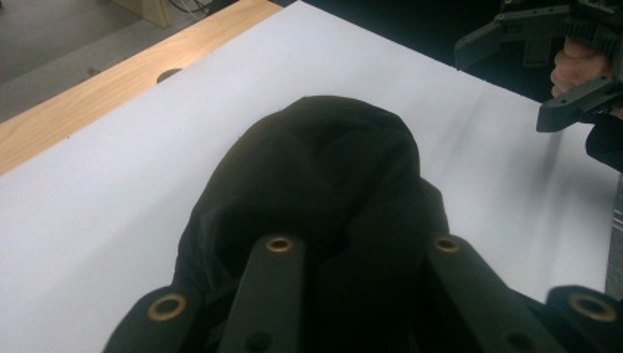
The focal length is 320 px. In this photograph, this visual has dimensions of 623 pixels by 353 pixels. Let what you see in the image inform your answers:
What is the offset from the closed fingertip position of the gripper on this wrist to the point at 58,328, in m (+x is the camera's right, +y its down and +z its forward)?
(-0.192, 0.102, 0.114)

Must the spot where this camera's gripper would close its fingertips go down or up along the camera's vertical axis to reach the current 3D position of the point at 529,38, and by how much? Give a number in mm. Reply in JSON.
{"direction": "up", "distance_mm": 119}

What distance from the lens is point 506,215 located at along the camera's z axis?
0.313m

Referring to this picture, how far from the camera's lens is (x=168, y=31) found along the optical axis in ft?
4.885

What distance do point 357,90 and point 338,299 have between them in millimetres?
371

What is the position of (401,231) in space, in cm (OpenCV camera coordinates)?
(2.1, 1.3, 7.5)

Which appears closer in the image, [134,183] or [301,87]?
[134,183]

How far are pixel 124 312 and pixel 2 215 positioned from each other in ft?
0.492

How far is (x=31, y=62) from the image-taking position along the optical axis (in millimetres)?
1295

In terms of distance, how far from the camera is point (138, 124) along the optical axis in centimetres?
34.7

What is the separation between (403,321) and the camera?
0.225ft

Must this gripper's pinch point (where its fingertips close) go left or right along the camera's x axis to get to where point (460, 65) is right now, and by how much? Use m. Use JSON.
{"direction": "right", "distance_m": 0.116}

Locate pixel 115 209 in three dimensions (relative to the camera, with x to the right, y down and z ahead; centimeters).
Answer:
(-17.7, 3.0, 28.6)

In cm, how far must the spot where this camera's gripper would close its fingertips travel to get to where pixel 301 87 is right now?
31.4

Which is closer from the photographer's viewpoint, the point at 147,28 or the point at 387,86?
the point at 387,86

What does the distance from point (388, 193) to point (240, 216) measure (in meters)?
0.039

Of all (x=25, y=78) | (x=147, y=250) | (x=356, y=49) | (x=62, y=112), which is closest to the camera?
(x=147, y=250)

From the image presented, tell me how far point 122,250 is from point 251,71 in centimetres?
26.2

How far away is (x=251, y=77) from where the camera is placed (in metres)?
0.408

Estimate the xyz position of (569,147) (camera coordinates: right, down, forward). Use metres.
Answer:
(0.306, -0.034, 0.375)

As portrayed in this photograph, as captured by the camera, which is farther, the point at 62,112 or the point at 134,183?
the point at 62,112

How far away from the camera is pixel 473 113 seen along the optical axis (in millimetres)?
398

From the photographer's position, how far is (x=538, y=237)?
30.1 cm

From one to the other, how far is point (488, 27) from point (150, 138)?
33.4cm

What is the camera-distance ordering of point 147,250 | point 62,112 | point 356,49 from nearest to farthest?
point 147,250
point 62,112
point 356,49

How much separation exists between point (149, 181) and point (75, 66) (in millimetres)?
1370

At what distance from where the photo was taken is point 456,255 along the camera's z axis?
7.0 centimetres
